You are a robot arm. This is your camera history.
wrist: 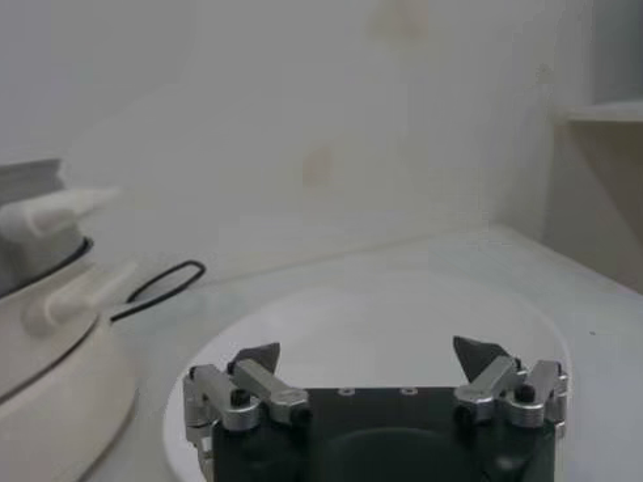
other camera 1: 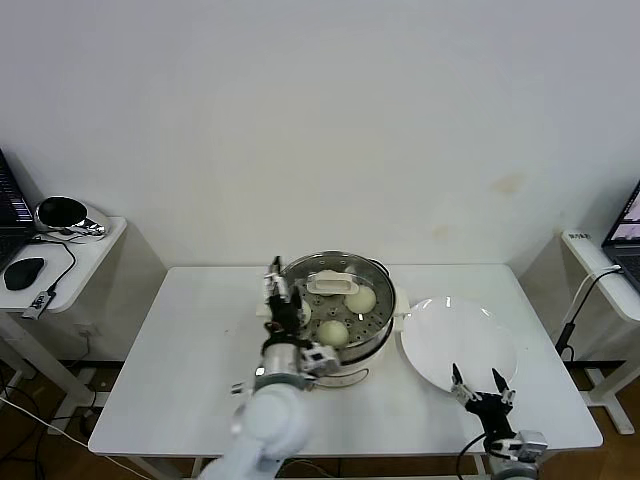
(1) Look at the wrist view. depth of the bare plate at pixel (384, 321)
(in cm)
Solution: 43.7 centimeters.
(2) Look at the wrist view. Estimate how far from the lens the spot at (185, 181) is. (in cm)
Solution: 62.0 centimeters.
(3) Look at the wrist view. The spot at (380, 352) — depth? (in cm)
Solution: 39.1 centimeters.
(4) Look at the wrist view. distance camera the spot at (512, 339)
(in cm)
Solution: 35.5 centimeters.
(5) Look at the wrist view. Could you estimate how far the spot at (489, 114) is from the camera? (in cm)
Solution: 64.0 centimeters.
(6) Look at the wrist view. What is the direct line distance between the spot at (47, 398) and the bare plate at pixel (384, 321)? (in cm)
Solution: 28.6 centimeters.
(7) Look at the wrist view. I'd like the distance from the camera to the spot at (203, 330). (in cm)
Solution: 51.5 centimeters.
